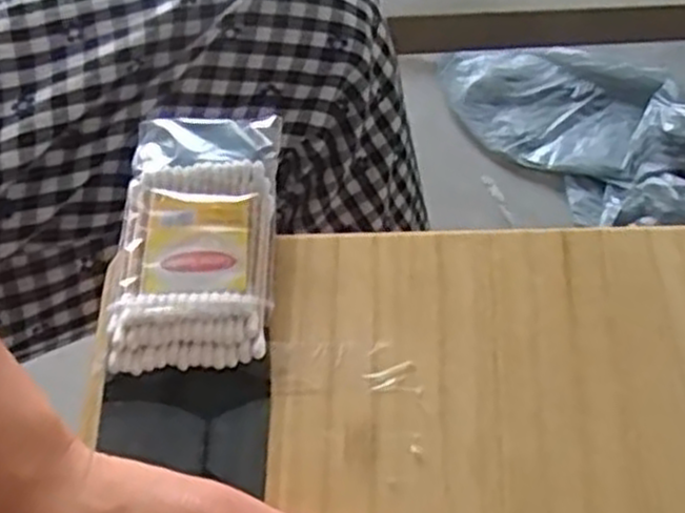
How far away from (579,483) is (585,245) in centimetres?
10.2

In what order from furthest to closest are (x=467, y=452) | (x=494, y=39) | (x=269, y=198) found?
1. (x=494, y=39)
2. (x=269, y=198)
3. (x=467, y=452)

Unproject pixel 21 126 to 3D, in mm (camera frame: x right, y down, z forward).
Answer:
(-145, -59, 374)

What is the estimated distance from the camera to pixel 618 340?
1.042ft

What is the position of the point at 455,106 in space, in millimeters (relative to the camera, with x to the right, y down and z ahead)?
(149, -198, 1083)

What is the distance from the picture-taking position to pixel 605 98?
3.504 feet

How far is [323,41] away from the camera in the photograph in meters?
0.43

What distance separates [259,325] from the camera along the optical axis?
0.32 meters

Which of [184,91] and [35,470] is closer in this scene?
[35,470]

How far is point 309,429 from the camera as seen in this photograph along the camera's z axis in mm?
301

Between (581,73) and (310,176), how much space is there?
0.71 m

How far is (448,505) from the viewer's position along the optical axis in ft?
0.93

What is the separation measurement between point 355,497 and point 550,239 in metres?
0.14

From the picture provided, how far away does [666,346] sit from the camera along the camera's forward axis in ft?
1.03

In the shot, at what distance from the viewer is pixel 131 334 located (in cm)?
31.5

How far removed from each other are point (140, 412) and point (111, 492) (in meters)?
0.05

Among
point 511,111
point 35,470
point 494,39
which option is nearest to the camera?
point 35,470

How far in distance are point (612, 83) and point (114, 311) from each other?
0.90 metres

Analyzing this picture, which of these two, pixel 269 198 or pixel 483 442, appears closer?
pixel 483 442

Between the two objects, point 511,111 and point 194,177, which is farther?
point 511,111

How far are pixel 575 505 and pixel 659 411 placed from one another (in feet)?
0.16

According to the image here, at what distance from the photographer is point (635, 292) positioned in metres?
0.33

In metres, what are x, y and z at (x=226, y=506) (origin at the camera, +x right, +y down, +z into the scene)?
(-0.037, 0.081, 0.266)
